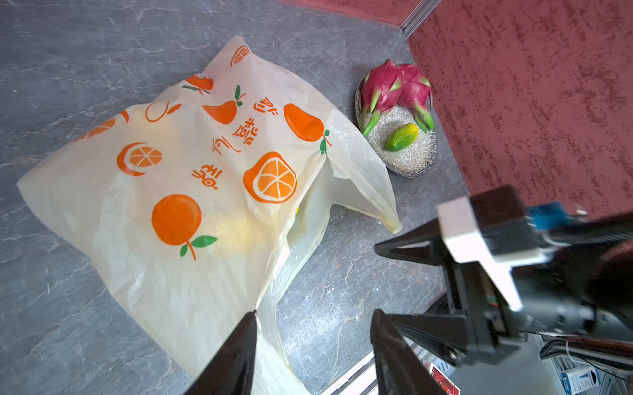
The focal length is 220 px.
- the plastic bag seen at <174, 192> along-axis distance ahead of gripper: 12.2 centimetres
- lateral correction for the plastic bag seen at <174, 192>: Left
